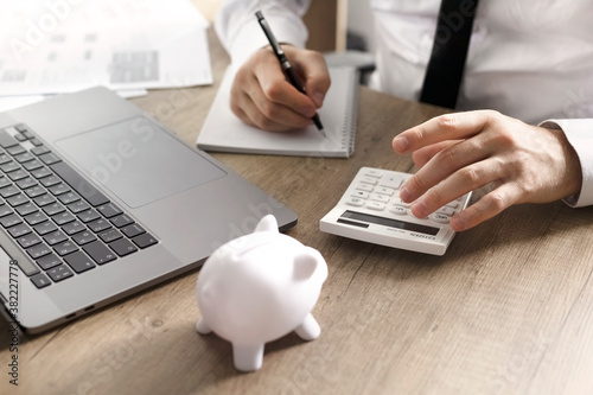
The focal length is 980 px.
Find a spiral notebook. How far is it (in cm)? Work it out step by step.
Pixel: (291, 141)
Edge pixels: (198, 135), (356, 116)
Size in the image = sqrt((356 - 198)**2 + (135 - 116)**2) = 159 px
True size ~ 15.8 cm
Distance = focal length * true size / size in the image = 980 * 15.8 / 159 = 97.4 cm
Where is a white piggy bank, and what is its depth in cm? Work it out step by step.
Pixel: (260, 292)
Edge pixels: (224, 338), (298, 242)
Size in the image = sqrt((298 - 224)**2 + (338 - 242)**2) = 121 px
True size ~ 8.4 cm
Distance = focal length * true size / size in the image = 980 * 8.4 / 121 = 68.0 cm
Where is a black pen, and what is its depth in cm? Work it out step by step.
Pixel: (285, 64)
Edge pixels: (256, 12), (325, 135)
Size in the image = sqrt((325 - 256)**2 + (135 - 12)**2) = 141 px
True size ~ 14.1 cm
Distance = focal length * true size / size in the image = 980 * 14.1 / 141 = 98.0 cm
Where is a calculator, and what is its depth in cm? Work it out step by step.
Pixel: (389, 215)
Edge pixels: (338, 203), (454, 231)
Size in the image = sqrt((454 - 338)**2 + (231 - 203)**2) = 119 px
True size ~ 9.9 cm
Distance = focal length * true size / size in the image = 980 * 9.9 / 119 = 81.5 cm
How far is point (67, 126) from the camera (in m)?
0.974
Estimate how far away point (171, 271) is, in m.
0.761
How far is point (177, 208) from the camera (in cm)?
83.1
